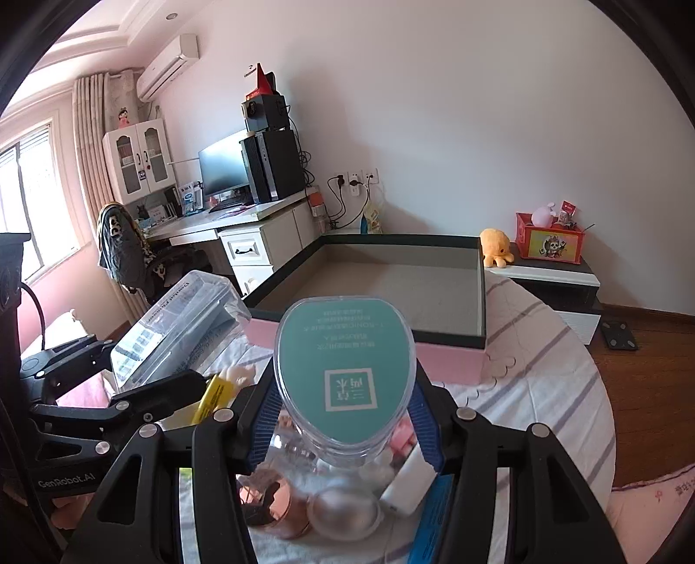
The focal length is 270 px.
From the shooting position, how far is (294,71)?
1.098 meters

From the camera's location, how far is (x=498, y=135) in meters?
0.921

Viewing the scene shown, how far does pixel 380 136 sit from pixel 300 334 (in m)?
1.366

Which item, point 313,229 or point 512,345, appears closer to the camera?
point 512,345

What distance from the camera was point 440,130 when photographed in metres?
1.033

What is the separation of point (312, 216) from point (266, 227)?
36.9 centimetres

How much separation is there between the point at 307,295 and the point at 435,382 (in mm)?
229

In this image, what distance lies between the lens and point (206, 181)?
5.139ft

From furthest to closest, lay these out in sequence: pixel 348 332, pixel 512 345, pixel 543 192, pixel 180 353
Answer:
pixel 543 192 → pixel 512 345 → pixel 180 353 → pixel 348 332

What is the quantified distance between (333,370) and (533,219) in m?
1.275

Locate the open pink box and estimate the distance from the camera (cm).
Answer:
(439, 356), 21.5 cm

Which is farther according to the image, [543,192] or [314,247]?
[543,192]

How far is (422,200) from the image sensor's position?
4.151 ft

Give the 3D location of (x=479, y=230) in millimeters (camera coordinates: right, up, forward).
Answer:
(700, 342, 1210)

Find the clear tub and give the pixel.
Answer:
(345,378)

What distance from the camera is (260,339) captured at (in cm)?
31.6

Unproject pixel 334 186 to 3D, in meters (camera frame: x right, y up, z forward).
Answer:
(-0.046, 0.616, 1.406)

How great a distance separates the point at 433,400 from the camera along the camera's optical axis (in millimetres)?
82

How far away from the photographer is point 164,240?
5.078 ft
